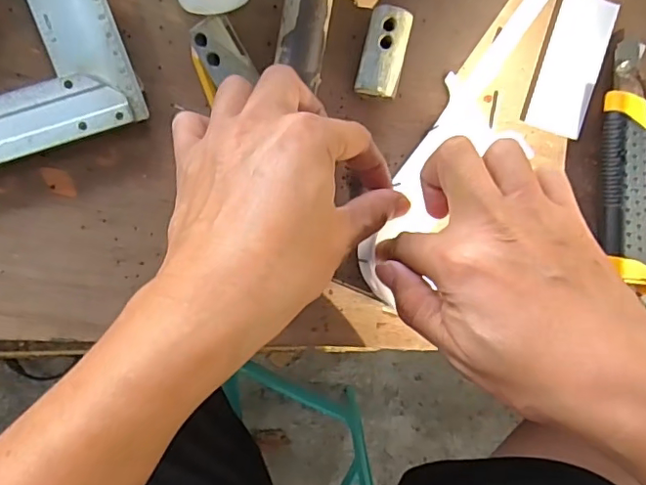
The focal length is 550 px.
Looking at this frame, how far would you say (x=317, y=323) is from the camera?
354 millimetres

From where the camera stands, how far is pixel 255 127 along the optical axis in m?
0.247

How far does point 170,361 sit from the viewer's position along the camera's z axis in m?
0.202

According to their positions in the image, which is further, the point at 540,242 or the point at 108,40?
the point at 108,40

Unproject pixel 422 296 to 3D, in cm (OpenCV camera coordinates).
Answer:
(5.0, 2.7, 27.2)

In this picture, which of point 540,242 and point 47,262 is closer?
point 540,242

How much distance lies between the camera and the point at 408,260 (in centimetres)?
28.2

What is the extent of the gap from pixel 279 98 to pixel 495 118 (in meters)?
0.160

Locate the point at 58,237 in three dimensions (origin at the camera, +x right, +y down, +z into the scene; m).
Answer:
(-0.157, -0.003, 0.327)

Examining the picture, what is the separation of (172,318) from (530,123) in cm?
27.0

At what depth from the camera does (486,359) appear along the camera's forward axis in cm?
24.2

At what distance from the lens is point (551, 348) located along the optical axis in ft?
0.747

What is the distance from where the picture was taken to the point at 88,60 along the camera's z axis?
0.308m

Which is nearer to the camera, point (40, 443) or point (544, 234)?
point (40, 443)

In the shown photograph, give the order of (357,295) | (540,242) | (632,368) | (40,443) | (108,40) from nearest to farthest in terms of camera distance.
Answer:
(40,443) < (632,368) < (540,242) < (108,40) < (357,295)

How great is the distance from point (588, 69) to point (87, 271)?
0.346 metres

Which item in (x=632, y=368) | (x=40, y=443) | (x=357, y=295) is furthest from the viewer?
(x=357, y=295)

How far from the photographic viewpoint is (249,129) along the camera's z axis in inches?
9.74

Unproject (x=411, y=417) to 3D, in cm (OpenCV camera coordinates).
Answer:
(19.3, 37.9, 118.1)

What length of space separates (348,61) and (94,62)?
14.8 centimetres

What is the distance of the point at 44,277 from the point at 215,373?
0.172 meters

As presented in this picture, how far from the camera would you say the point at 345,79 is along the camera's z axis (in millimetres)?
343

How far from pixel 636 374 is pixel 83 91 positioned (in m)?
0.306
